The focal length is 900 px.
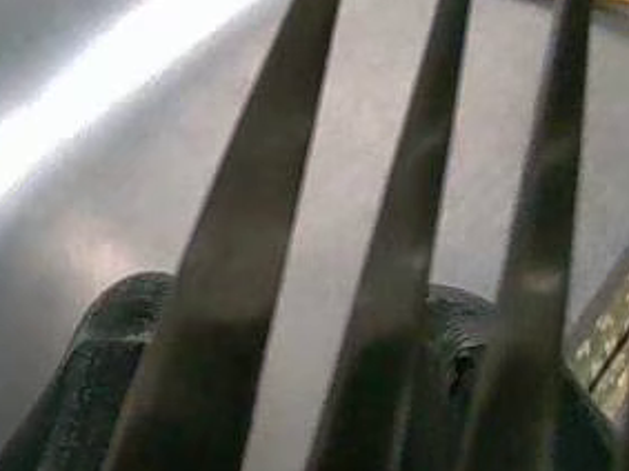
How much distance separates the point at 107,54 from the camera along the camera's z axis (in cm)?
27.5

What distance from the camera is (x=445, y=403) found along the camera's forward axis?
7.6 cm

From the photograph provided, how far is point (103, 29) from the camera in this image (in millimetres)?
273

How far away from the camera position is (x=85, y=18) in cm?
26.9

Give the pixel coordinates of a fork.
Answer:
(525,345)

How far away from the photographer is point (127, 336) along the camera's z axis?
77mm
